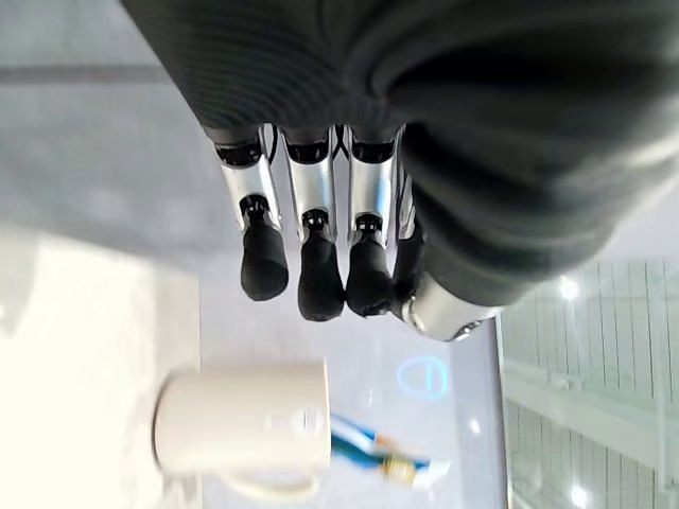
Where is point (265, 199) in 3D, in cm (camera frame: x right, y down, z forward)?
(-3.3, -3.0, 13.5)

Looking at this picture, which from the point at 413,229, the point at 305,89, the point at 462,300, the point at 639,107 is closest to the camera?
the point at 639,107

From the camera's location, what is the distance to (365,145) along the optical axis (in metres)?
0.116

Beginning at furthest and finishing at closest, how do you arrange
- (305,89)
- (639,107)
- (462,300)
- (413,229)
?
(413,229) → (462,300) → (305,89) → (639,107)

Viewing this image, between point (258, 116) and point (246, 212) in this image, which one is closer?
point (258, 116)

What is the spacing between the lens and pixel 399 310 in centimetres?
12.5

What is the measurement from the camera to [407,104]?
0.181ft

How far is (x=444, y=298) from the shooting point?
0.093m

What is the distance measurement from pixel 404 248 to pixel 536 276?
64mm

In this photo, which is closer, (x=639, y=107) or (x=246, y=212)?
(x=639, y=107)

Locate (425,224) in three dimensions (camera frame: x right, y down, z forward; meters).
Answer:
(0.017, -0.011, 0.073)

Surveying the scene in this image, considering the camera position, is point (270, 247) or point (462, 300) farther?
point (270, 247)

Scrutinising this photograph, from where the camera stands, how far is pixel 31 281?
14.6 centimetres

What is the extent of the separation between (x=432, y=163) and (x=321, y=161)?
7.9 cm

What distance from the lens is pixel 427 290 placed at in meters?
0.098

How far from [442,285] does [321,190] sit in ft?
0.250

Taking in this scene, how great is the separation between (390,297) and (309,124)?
0.071m

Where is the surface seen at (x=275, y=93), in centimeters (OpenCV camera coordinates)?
(-1.4, -3.5, 6.6)

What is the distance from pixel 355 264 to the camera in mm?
138

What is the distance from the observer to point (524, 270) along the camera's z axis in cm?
6.5

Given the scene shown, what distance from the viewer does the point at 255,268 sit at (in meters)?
0.122

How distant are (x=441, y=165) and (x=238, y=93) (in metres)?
0.043

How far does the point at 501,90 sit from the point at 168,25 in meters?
0.053
